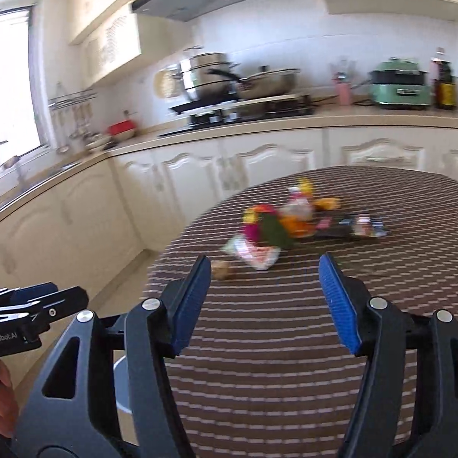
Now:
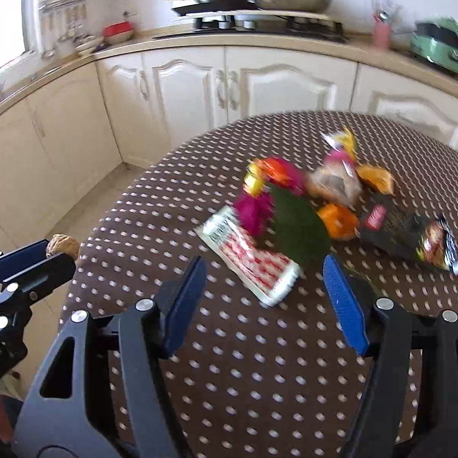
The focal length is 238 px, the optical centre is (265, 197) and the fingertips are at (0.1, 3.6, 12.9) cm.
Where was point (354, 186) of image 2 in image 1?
[311, 208]
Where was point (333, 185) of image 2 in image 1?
[299, 210]
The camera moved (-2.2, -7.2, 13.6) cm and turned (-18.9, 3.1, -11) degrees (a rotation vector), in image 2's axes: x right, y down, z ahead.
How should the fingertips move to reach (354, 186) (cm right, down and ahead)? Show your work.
Match in image 1: (311, 208)
Lens distortion: too large to triangulate
Depth by eye ≈ 18.3 cm
Right of the camera ≈ 7.2 cm
Down from the camera ≈ -0.9 cm
Offset = (right, down, depth) − fingertips = (7.2, -0.9, 18.3) − (0.1, 3.6, 12.9) = (7.1, -4.5, 5.4) cm
If I closed now, would that point be between the fingertips? no
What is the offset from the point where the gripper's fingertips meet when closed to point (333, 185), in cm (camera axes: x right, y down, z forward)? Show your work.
Match in image 1: (299, 210)
Lens distortion: small
With the camera's turn undone = (299, 210) rotated by (18.9, -3.1, 11) degrees = (291, 136)
Disparity in y = 136 − 185 = -49 px
Pixels from centre = 136 − 197 = -61 px
Depth = (focal length × move down − pixels from centre × move ahead) / disparity = (238 × (-7.2) − (-61) × 13.6) / (-49) = (-1713.6 − (-829.6)) / (-49) = -884 / (-49) = 18.0 cm
Right of the camera ≈ 5.3 cm
Down from the camera ≈ -1.0 cm
Offset = (right, down, depth) − fingertips = (5.3, -1.0, 18.0) − (0.1, 3.6, 12.9) = (5.2, -4.6, 5.1) cm
If I closed now, would that point be between the fingertips? no
